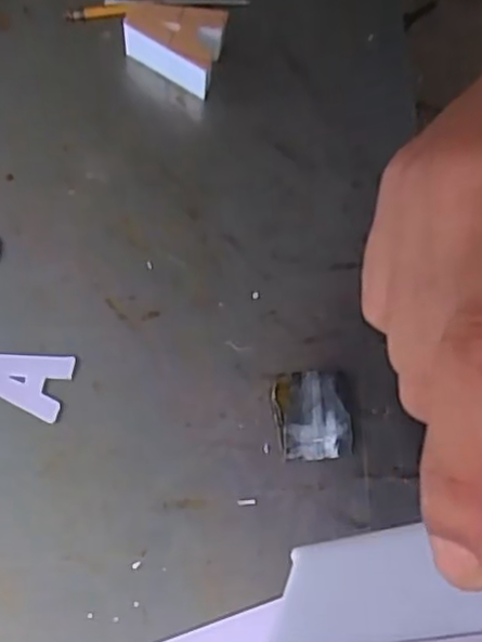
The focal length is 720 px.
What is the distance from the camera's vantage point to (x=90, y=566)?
551 mm

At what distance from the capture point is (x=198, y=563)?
1.843ft

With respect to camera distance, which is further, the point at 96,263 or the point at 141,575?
the point at 96,263

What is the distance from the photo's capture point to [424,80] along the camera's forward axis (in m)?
1.622

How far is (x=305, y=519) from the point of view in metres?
0.583

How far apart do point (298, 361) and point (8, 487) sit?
0.264m

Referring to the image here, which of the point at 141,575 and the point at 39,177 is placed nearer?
the point at 141,575

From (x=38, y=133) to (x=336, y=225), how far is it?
0.931 ft

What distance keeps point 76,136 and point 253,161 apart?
16.4 centimetres

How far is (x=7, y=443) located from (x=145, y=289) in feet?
0.578

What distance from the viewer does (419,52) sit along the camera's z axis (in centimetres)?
161.0

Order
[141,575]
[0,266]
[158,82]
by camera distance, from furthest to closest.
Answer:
1. [158,82]
2. [0,266]
3. [141,575]

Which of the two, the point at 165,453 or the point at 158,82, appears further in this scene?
the point at 158,82

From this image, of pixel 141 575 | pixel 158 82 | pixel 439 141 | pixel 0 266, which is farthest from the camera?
pixel 158 82

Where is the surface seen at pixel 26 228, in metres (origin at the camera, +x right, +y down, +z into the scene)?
(-0.192, -0.081, 0.638)

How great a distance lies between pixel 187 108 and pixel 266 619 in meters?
0.454

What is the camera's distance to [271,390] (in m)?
0.598

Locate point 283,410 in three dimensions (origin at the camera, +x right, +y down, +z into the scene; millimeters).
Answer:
(33, 75, 596)

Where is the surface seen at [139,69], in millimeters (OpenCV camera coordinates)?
(-97, -231, 693)

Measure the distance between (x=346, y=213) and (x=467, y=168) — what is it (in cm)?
50.8

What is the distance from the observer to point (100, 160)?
2.180ft

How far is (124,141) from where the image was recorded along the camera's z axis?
67.3 centimetres

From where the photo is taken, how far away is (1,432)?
0.578m
